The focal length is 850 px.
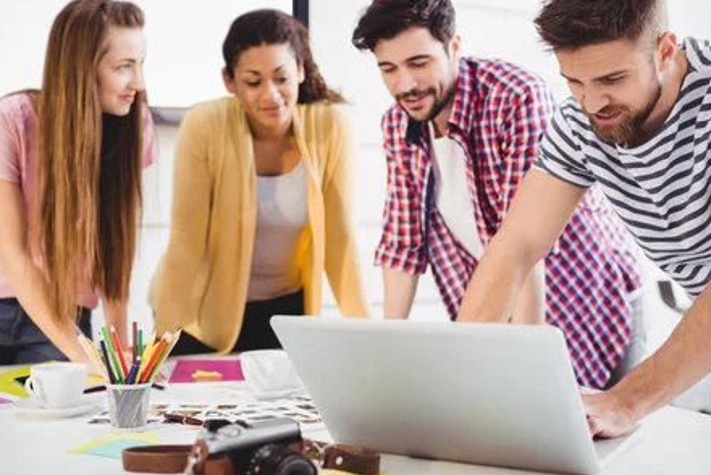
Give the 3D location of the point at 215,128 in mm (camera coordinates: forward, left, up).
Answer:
(2050, 337, 263)

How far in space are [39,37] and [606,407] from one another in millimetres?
2021

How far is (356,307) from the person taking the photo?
2.09 m

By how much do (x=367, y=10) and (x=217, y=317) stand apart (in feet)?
2.61

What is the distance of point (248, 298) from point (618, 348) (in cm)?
89

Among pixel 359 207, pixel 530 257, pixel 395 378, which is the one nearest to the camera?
pixel 395 378

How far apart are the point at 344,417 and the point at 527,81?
107 cm

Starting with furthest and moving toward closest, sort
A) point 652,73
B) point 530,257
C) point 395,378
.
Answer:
point 530,257, point 652,73, point 395,378

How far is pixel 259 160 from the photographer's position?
217cm

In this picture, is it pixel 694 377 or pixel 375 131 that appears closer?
pixel 694 377

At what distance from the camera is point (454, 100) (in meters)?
1.90

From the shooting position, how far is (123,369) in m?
1.18

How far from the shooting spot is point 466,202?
1.97 meters

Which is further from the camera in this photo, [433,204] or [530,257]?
[433,204]

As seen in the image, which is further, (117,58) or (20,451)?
(117,58)

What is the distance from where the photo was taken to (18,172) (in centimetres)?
177

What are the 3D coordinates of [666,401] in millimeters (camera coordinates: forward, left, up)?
(1055, -386, -203)

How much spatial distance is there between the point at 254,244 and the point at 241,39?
0.50m

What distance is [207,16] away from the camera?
269 cm

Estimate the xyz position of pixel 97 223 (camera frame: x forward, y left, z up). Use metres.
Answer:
(1.77, 0.53, 0.03)

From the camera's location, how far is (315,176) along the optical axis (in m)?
2.04

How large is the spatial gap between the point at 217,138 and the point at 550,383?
137 cm

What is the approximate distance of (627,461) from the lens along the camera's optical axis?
95 centimetres
